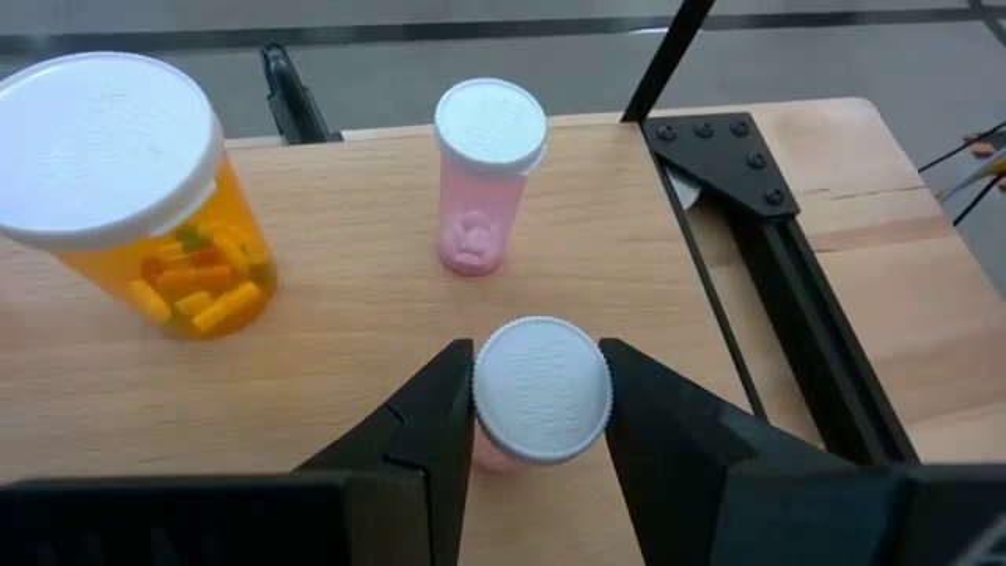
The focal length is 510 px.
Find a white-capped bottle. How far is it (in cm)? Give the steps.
Location: (541, 392)
Edge pixels: (543, 316), (543, 464)
Span in pixels = 464 − 316 = 148 px
Actual span ≈ 2.7 cm
Distance from the camera = focal length × actual span / span in pixels = 510 × 2.7 / 148 = 9.3 cm
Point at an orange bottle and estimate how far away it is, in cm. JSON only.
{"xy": [135, 198], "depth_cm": 9.4}
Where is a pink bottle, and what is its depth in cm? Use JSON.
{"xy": [483, 180], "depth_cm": 12.0}
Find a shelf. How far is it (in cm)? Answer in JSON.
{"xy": [362, 362], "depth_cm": 15.3}
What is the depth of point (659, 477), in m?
0.08
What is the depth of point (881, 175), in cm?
28.1
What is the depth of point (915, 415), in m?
0.21
